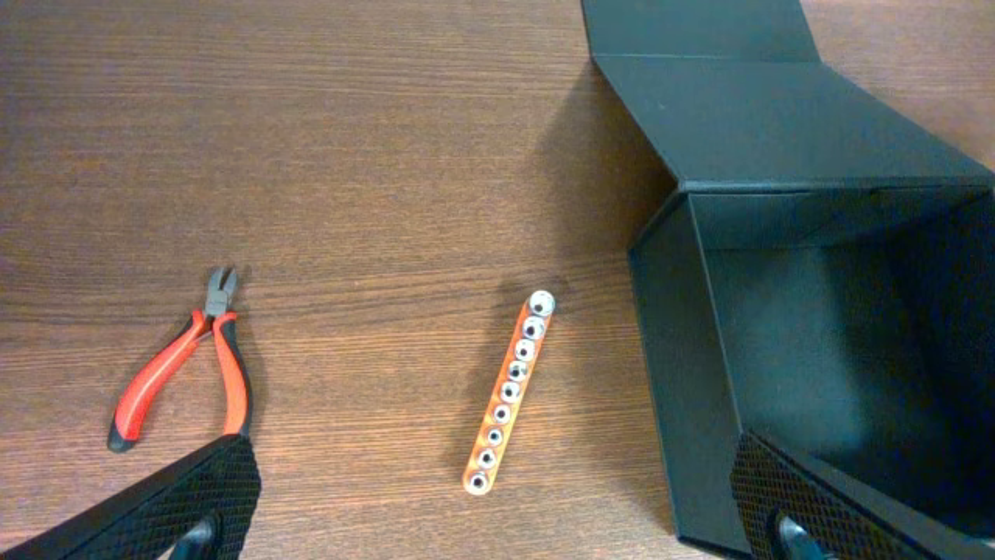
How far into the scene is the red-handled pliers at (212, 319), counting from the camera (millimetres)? 286mm
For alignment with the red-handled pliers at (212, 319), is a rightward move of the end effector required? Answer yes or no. no
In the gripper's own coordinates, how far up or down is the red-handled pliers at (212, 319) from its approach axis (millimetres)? down by 74mm
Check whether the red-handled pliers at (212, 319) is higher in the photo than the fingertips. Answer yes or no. yes
